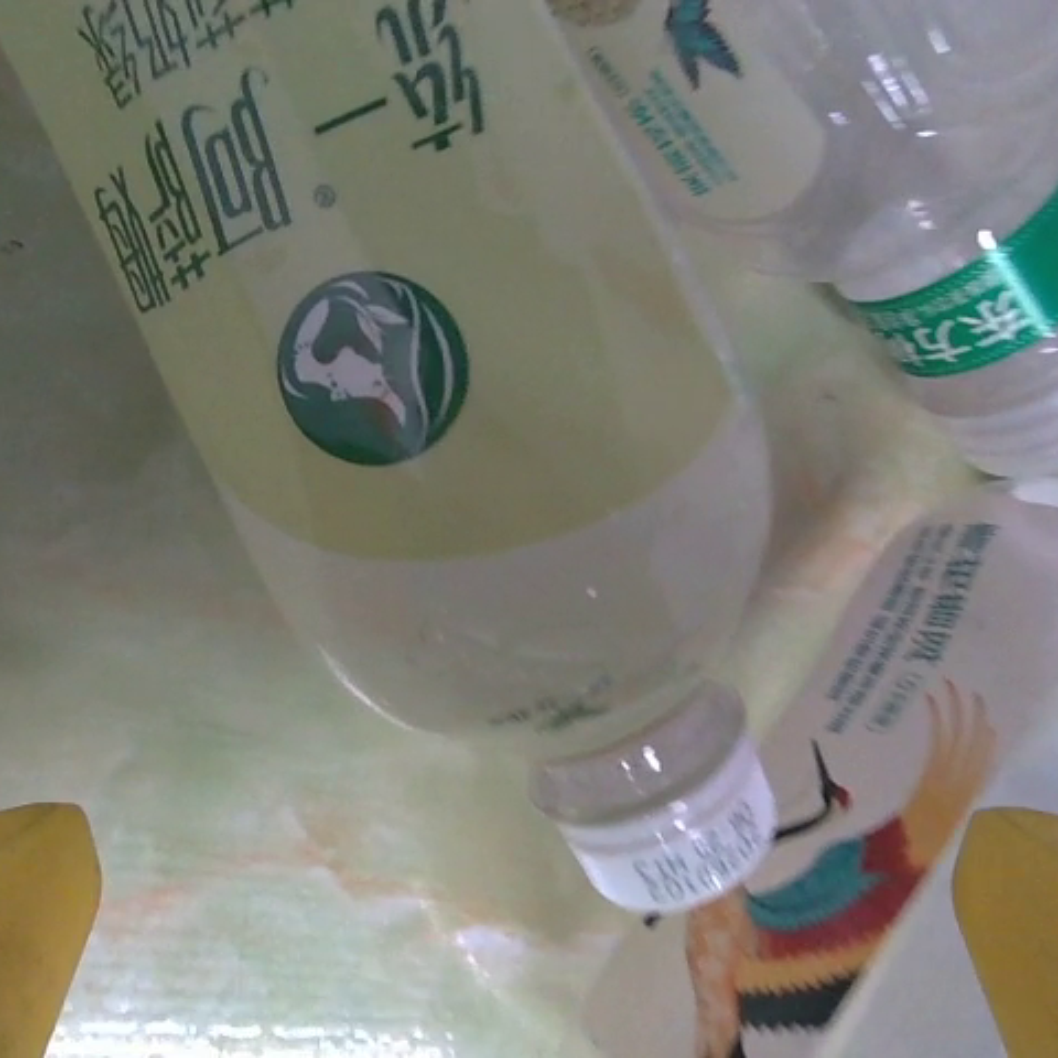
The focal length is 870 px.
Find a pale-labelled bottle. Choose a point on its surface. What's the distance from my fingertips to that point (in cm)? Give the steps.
Where the fingertips would meet: at (523, 799), depth ≈ 9.5 cm
Pale-labelled bottle: at (470, 441), depth ≈ 7.8 cm
Forward = object depth − fingertip depth = 7.8 − 9.5 = -1.7 cm
Right of the fingertips ≈ -0.5 cm
Down from the fingertips ≈ -3.8 cm
Total distance = √(forward² + right² + down²) = √((-1.7)² + (-0.5)² + (-3.8)²) = 4.2 cm
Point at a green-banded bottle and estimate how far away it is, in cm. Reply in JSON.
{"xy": [988, 298], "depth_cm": 13.5}
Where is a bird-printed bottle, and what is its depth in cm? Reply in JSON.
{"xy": [867, 884], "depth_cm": 11.8}
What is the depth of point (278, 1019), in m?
0.134
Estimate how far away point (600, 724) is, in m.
0.095
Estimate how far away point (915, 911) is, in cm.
11.3
